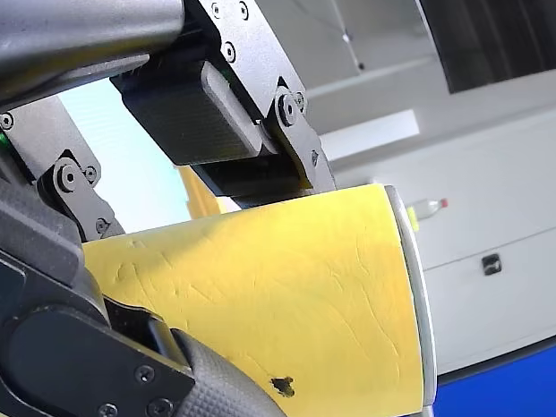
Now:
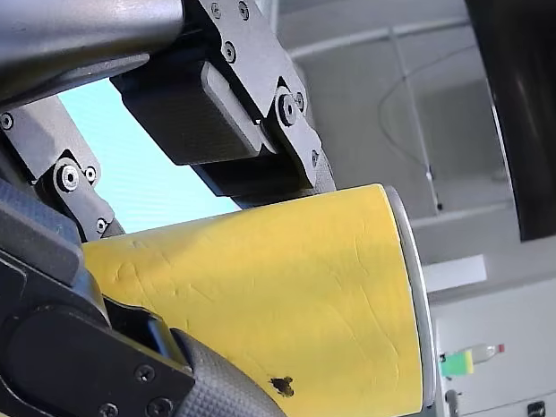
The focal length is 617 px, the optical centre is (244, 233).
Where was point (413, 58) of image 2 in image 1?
out of view
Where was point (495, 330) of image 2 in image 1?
[436, 184]
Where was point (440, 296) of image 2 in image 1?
[374, 154]
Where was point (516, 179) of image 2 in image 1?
[437, 36]
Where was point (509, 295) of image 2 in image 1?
[445, 148]
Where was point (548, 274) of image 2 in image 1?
[483, 125]
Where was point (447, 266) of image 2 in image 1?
[376, 123]
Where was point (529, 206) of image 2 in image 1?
[454, 59]
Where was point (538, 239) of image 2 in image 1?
[469, 90]
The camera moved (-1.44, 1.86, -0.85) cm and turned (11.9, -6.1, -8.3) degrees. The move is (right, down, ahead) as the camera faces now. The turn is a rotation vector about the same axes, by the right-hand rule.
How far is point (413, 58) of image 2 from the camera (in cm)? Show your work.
Same point in image 1: out of view, so can't triangulate
Depth ≈ 237.0 cm
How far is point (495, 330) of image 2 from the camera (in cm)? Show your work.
Same point in image 1: (436, 184)
Lens distortion: too large to triangulate
Depth ≈ 219.7 cm
